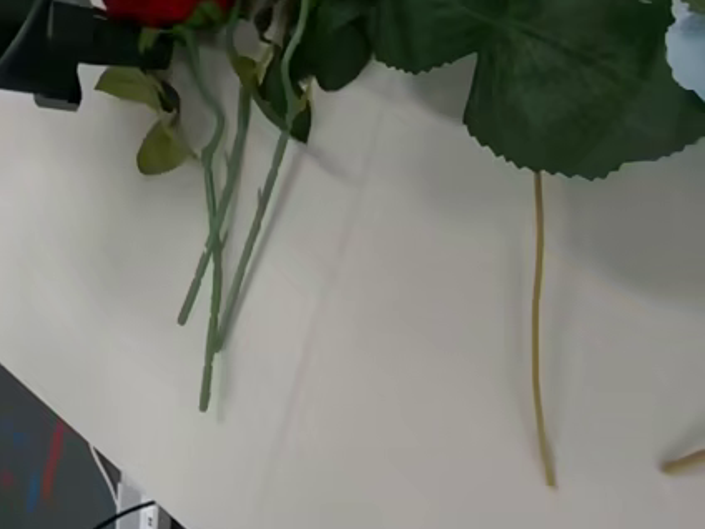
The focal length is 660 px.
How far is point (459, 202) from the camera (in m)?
0.338
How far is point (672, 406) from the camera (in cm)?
28.2
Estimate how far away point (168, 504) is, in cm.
46.9
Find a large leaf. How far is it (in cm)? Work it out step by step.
Pixel: (579, 59)
Opposite edges: (475, 73), (665, 29)
Span in the image = √((665 - 475)² + (73 - 29)²) = 195 px
Physical span ≈ 6.7 cm
Depth = focal length · physical span / span in the image = 660 · 6.7 / 195 = 22.7 cm
